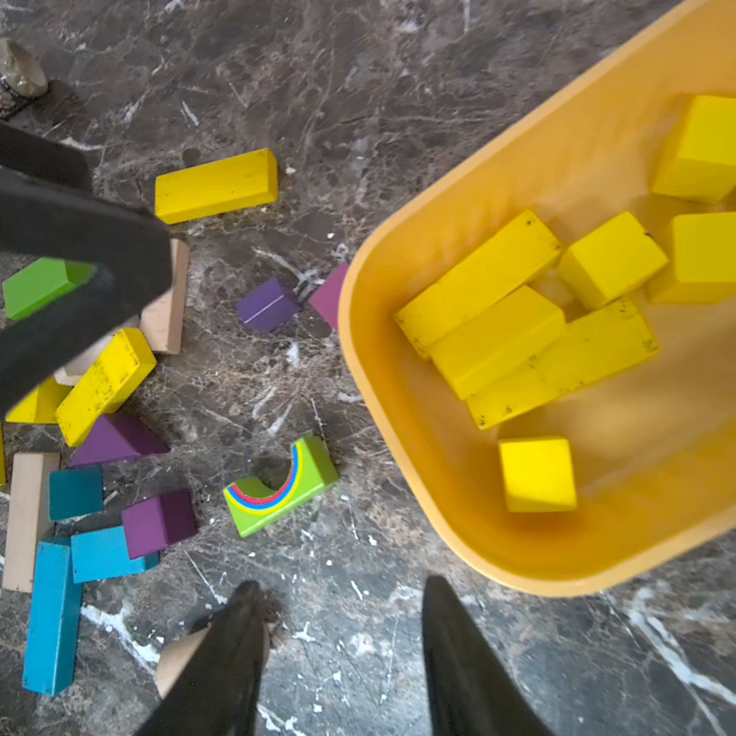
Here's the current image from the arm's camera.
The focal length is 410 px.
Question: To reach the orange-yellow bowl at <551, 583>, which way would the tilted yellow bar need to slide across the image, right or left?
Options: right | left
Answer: right

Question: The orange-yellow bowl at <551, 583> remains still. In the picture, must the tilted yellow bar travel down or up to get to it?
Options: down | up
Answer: down

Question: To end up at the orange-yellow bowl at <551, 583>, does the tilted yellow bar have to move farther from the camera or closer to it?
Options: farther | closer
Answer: closer

